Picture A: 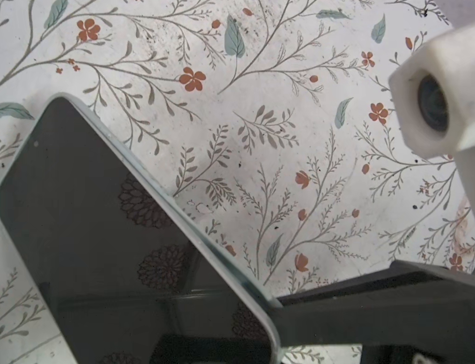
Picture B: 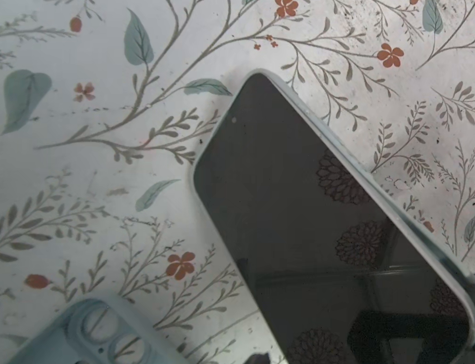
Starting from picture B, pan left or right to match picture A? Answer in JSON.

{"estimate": "right"}

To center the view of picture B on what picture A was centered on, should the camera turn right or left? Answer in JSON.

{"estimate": "right"}

